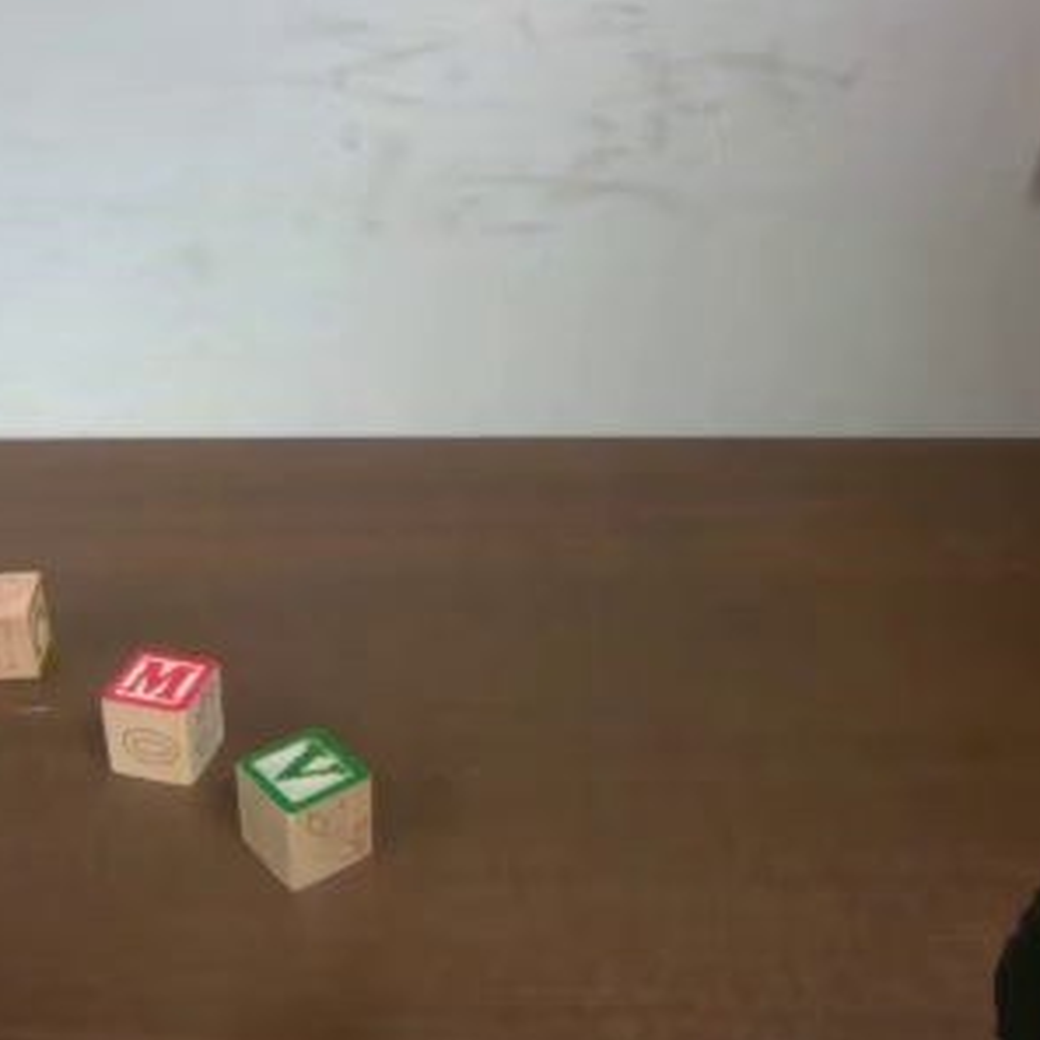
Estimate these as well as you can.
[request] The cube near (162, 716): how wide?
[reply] I'd put it at 3.8 centimeters.
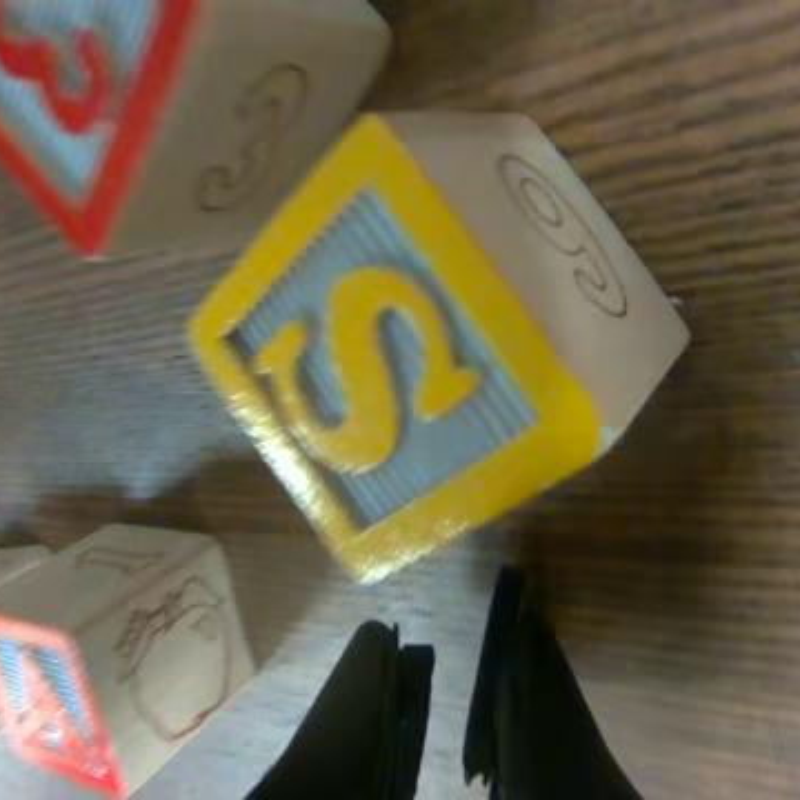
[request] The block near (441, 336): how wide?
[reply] I'd put it at 4.2 centimeters.
